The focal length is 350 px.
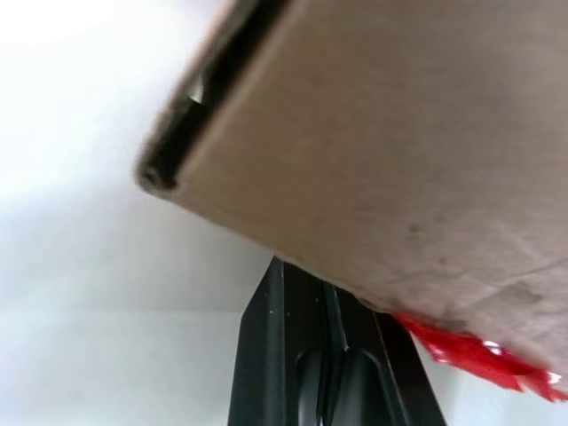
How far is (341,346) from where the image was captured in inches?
2.35

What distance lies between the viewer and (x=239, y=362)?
6.1 centimetres

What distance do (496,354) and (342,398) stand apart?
33mm

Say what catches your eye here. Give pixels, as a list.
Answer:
- red tape [470,359]
- box [399,159]

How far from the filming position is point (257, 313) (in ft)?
0.215

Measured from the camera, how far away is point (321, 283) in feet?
0.225

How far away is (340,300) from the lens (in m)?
0.065

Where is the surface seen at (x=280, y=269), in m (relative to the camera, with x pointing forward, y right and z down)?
(0.069, -0.001, 0.011)

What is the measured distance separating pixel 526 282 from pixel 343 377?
36 mm

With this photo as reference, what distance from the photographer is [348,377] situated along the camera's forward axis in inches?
2.38

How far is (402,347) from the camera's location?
0.198ft

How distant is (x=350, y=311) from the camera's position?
63mm

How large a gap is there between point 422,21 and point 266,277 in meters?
0.051

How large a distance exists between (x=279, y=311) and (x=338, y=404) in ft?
0.066

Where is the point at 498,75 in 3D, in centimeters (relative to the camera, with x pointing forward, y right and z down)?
(5.4, 3.3, -2.2)
